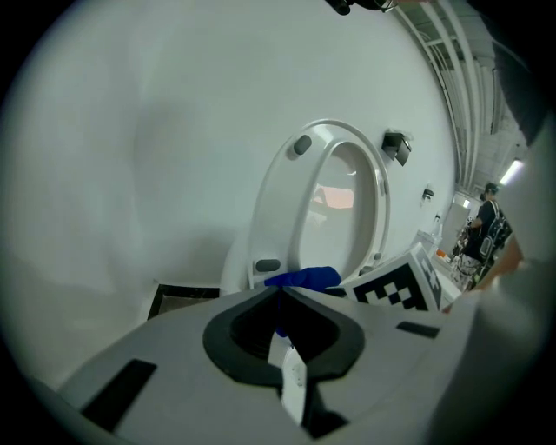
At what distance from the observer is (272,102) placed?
1.169 ft

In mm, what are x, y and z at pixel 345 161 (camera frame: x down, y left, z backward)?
(-127, -140, -242)

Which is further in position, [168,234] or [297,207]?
[168,234]

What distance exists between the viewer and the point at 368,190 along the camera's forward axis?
0.276m

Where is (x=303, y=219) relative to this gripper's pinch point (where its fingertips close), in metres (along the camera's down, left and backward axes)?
(-0.058, -0.033, -0.100)

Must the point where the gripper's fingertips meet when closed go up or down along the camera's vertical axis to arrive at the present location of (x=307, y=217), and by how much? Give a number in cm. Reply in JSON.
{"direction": "up", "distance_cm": 6.1}

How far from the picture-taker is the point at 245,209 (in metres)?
0.498

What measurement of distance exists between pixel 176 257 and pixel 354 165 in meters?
0.720

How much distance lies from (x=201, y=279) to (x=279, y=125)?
0.755m

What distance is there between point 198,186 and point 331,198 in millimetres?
424

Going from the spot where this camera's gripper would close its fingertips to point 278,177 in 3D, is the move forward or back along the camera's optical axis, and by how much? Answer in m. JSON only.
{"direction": "forward", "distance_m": 0.069}

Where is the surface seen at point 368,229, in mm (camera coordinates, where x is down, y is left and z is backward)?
(20, -232, -297)

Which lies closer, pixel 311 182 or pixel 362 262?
pixel 311 182

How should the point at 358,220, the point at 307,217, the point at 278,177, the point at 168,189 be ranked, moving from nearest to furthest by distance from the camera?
1. the point at 278,177
2. the point at 307,217
3. the point at 358,220
4. the point at 168,189

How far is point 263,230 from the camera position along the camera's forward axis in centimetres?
18.3

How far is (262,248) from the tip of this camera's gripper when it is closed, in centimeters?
8.4

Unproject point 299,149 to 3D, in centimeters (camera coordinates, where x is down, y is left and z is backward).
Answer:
(-10.8, -3.1, -17.9)

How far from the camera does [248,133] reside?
1.261 ft

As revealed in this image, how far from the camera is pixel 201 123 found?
1.067ft

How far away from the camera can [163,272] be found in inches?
19.32

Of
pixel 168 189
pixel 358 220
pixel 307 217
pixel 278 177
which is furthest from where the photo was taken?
pixel 168 189

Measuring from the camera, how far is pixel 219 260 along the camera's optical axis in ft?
1.834

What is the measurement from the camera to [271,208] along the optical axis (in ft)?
0.601

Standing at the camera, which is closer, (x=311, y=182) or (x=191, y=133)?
(x=311, y=182)

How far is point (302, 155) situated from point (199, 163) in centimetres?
36.7

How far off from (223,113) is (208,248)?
0.513m

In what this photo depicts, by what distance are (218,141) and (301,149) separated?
1.099 feet
